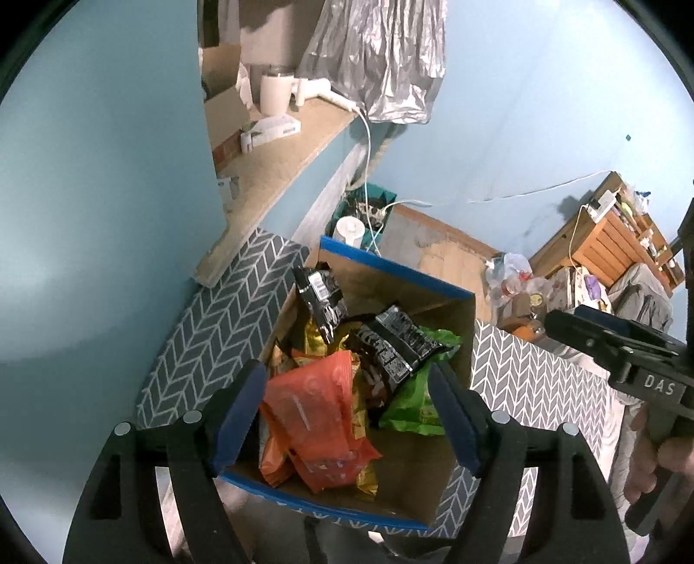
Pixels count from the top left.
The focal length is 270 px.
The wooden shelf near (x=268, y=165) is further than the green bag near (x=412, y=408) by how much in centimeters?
21.8
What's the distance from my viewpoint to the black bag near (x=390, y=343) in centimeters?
28.8
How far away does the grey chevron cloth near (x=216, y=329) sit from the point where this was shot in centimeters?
35.9
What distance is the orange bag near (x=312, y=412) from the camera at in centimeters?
22.1
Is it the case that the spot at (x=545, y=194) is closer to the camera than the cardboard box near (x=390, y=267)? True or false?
False
